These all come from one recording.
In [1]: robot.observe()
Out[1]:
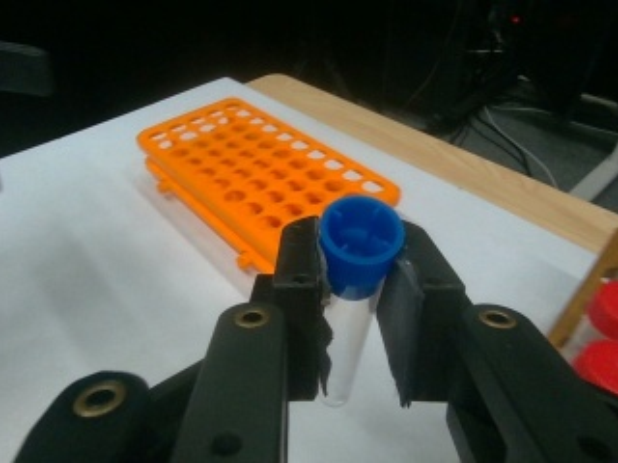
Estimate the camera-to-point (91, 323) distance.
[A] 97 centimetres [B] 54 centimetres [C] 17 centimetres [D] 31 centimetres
[D] 31 centimetres
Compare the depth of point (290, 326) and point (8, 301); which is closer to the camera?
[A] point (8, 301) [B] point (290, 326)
[B] point (290, 326)
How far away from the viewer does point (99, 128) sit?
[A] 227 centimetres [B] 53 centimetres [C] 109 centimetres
[B] 53 centimetres
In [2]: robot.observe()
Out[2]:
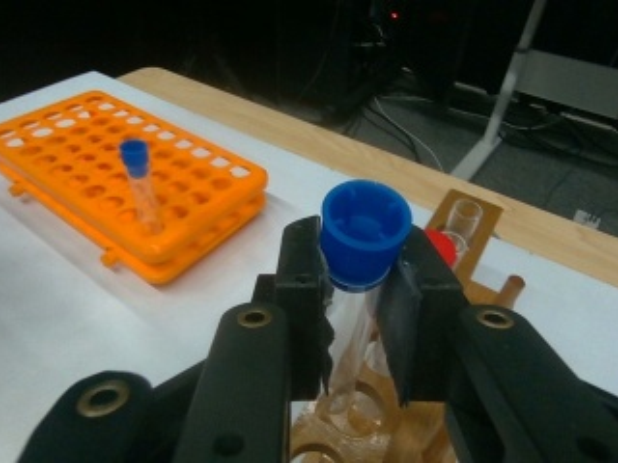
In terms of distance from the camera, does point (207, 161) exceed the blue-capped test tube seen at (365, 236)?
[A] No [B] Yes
[B] Yes
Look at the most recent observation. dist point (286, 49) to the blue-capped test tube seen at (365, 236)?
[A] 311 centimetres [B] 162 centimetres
[B] 162 centimetres
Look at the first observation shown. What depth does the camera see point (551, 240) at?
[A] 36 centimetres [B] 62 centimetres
[A] 36 centimetres
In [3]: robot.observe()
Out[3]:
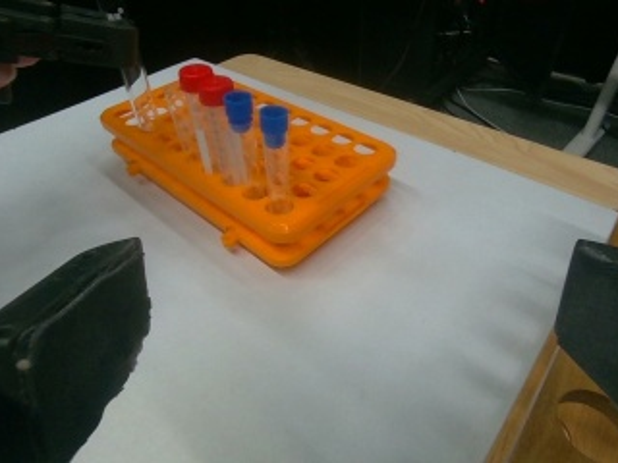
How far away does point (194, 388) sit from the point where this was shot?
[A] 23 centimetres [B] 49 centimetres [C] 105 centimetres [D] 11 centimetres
[A] 23 centimetres
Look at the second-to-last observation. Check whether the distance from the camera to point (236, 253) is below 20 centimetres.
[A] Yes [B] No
[B] No
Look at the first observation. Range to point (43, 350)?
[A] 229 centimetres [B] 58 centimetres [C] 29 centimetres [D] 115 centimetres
[C] 29 centimetres
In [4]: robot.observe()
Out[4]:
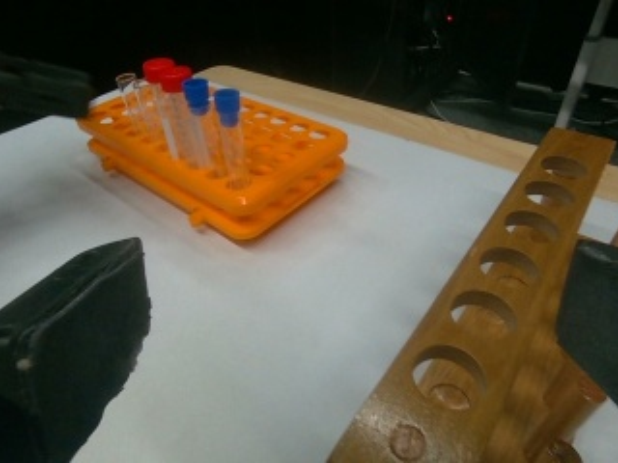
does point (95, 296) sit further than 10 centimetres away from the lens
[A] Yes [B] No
[B] No
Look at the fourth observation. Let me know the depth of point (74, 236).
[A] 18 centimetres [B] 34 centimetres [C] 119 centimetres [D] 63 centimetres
[B] 34 centimetres
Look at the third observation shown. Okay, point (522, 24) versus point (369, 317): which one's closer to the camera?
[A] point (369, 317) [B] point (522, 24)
[A] point (369, 317)
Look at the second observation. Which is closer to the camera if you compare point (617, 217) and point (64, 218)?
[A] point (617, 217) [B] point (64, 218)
[B] point (64, 218)
